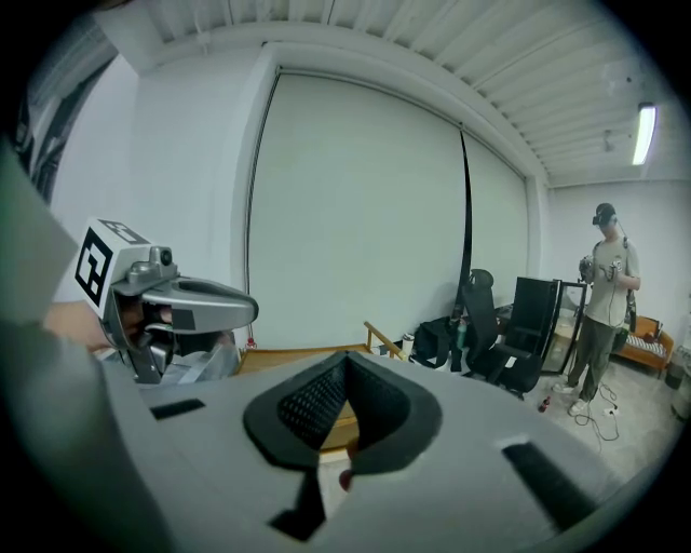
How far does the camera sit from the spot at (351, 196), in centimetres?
From the lens, the spot at (351, 196) is about 97.1 centimetres away.
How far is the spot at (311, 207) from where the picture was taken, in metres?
The camera sees the spot at (311, 207) at a depth of 0.911 metres.
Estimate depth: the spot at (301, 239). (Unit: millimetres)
The range from the camera to the spot at (301, 239) is 916 millimetres.
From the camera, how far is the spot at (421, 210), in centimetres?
The distance from the camera to the spot at (421, 210) is 114.0 centimetres.
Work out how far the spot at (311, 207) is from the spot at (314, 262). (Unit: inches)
The spot at (311, 207) and the spot at (314, 262) sit about 13.0 inches from each other.
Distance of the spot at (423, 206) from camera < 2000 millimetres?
Yes.
